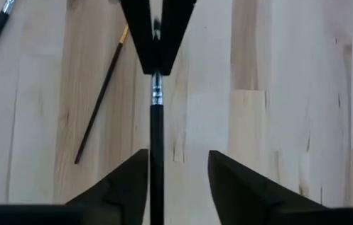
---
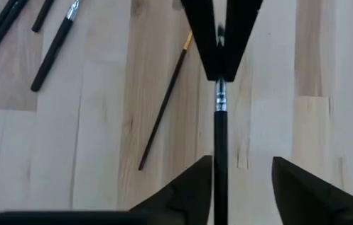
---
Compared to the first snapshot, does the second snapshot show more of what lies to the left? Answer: Yes
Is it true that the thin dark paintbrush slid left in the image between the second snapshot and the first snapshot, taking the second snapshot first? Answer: Yes
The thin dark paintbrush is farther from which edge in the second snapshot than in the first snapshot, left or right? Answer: Left
